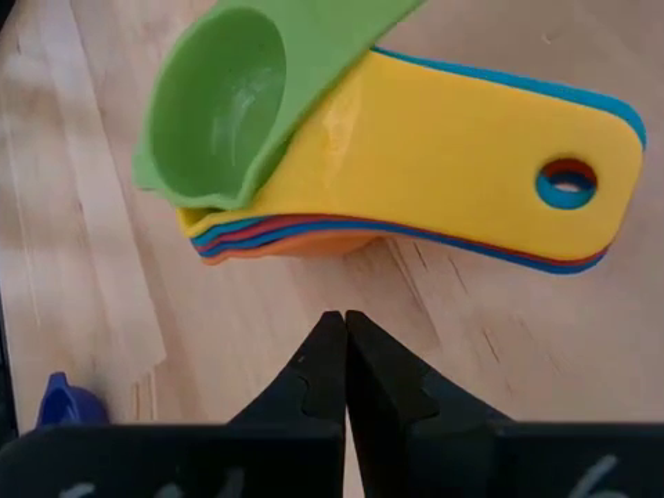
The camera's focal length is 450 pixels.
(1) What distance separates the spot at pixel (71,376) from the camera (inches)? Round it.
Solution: The camera is separated from the spot at pixel (71,376) by 11 in.
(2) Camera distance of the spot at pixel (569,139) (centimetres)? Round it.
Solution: The range from the camera to the spot at pixel (569,139) is 9 cm.
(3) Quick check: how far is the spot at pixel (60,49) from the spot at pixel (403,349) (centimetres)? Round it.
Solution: Measured point to point, the spot at pixel (60,49) and the spot at pixel (403,349) are 40 cm apart.
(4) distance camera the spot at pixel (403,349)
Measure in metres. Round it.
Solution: The z-distance from the camera to the spot at pixel (403,349) is 0.08 m.
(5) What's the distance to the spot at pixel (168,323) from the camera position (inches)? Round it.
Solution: Seen from the camera, the spot at pixel (168,323) lies at a depth of 9 in.
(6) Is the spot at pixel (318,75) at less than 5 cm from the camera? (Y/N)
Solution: N.
